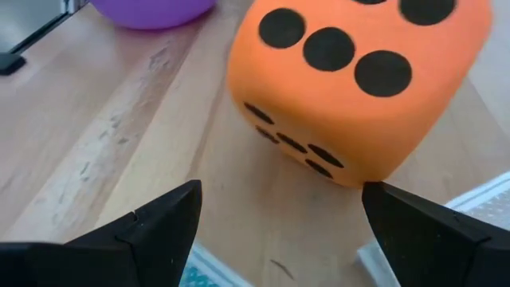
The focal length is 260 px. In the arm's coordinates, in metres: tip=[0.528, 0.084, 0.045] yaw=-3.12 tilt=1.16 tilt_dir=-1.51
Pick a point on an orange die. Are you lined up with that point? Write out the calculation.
Orange die: at (349, 67)
Going straight down, the gripper lands at: (280, 189)
Offset right in the picture ≈ 0.022 m
Offset up in the picture ≈ 0.007 m
Picture right, in the arm's axes = (cos(yaw), sin(yaw)) = (cos(-3.12), sin(-3.12)) = (-1.000, -0.022)
Picture up, in the arm's axes = (-sin(yaw), cos(yaw)) = (0.022, -1.000)
Move = offset right × picture right + offset up × picture up = 0.022 × (-1.000, -0.022) + 0.007 × (0.022, -1.000) = (-0.022, -0.007) m
Target = tip + move = (0.528, 0.084) + (-0.022, -0.007) = (0.506, 0.077) m
Length of the move = √((-0.022)² + (-0.007)²) = 0.023 m
Lined up (within 0.02 m)? 0.023 ≥ 0.02, so no
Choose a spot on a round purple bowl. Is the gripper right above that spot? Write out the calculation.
Round purple bowl: at (135, 14)
Going straight down, the gripper lands at: (280, 189)
Offset right in the picture ≈ -0.130 m
Offset up in the picture ≈ 0.208 m
Picture right, in the arm's axes = (cos(yaw), sin(yaw)) = (cos(-3.12), sin(-3.12)) = (-1.000, -0.022)
Picture up, in the arm's axes = (-sin(yaw), cos(yaw)) = (0.022, -1.000)
Move = offset right × picture right + offset up × picture up = -0.130 × (-1.000, -0.022) + 0.208 × (0.022, -1.000) = (0.135, -0.205) m
Target = tip + move = (0.528, 0.084) + (0.135, -0.205) = (0.663, -0.121) m
Length of the move = √(0.135² + (-0.205)²) = 0.245 m
Lined up (within 0.02 m)? 0.245 ≥ 0.02, so no
